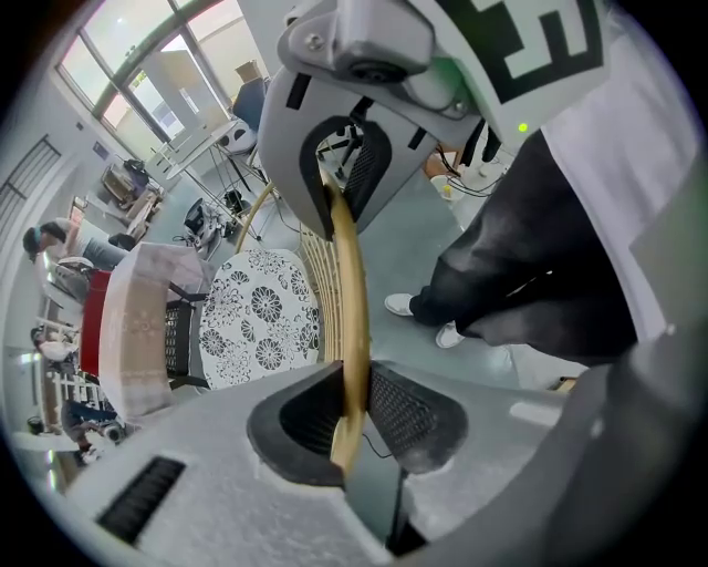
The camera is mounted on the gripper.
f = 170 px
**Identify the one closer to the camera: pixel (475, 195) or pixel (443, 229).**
pixel (443, 229)

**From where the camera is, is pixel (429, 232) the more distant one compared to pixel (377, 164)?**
yes

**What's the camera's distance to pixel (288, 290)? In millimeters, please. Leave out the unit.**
374

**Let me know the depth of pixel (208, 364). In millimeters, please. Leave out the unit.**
350

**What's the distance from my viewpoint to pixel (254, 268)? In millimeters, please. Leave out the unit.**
396

